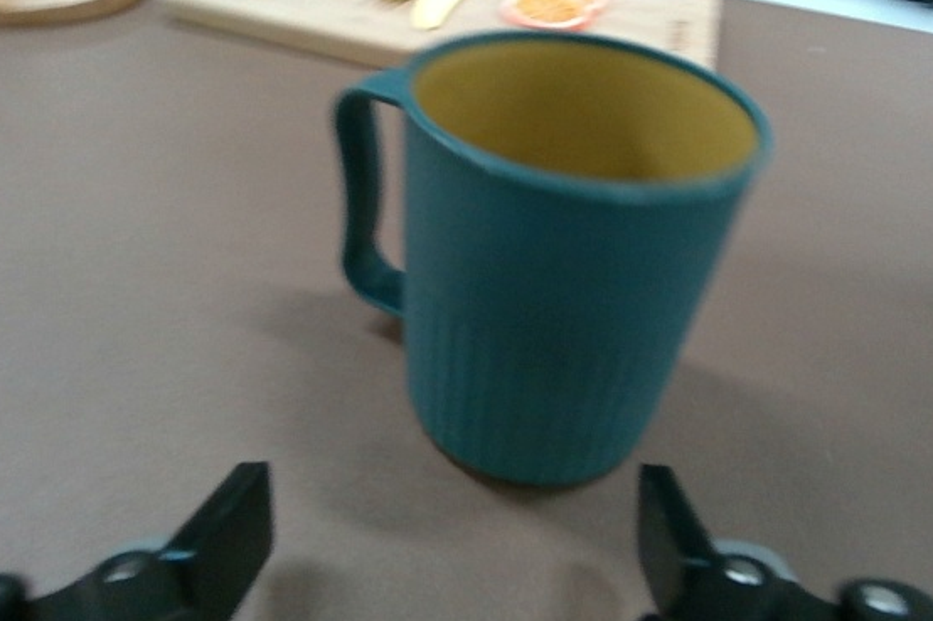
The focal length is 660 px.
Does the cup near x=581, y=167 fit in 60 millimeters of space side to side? No
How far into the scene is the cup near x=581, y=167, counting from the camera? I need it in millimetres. 181 millimeters
